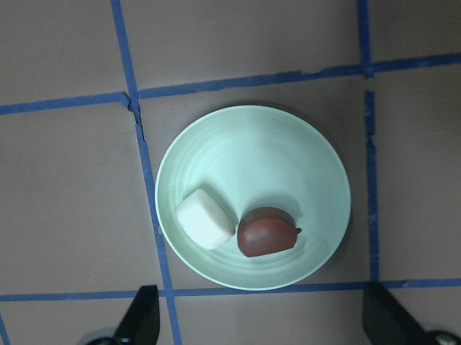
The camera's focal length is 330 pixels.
Query: how far do I still have to push forward to be even with the pale green plate seen at (255, 156)
(in metres)
Result: About 0.20 m along the axis.
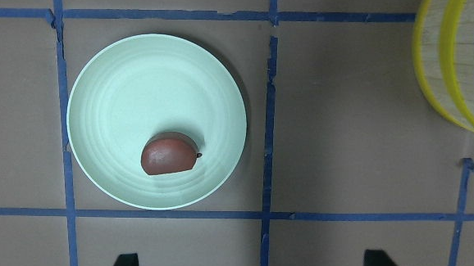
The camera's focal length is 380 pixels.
Query: how far do I still have to push forward to be even with the pale green plate seen at (148, 85)
(in metres)
Result: About 0.29 m along the axis.
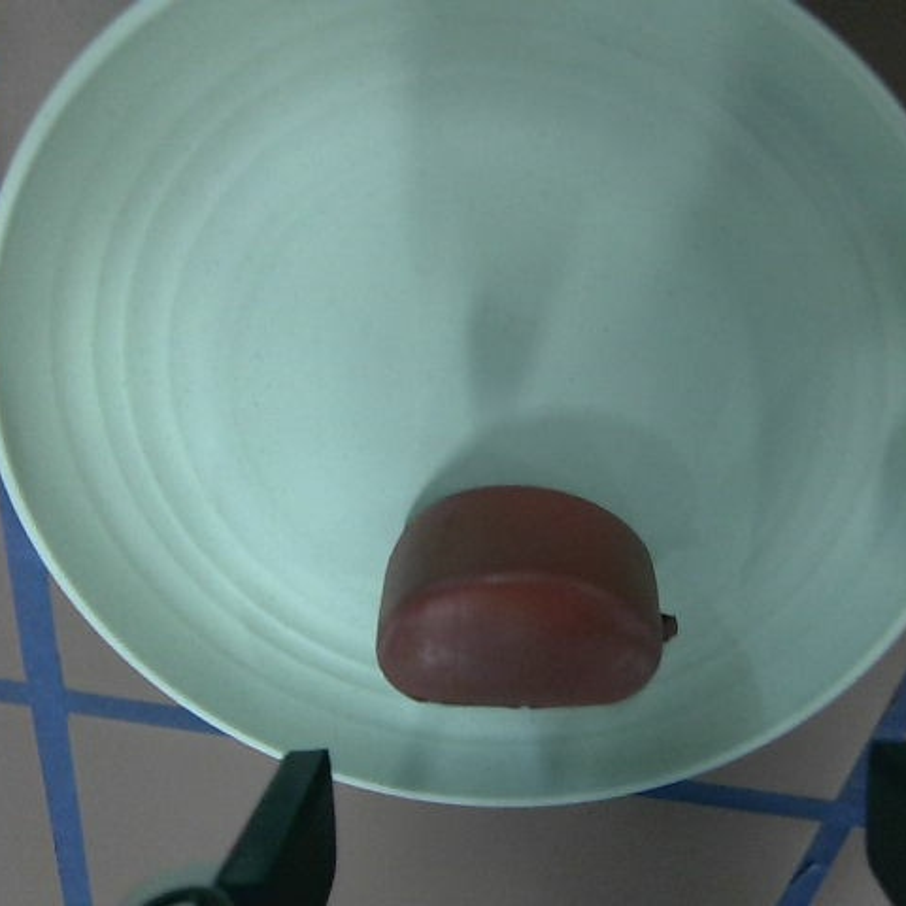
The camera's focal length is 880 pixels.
Query: how far do I still have to push forward to be even with the pale green plate seen at (335, 265)
(in metres)
Result: About 0.03 m along the axis.
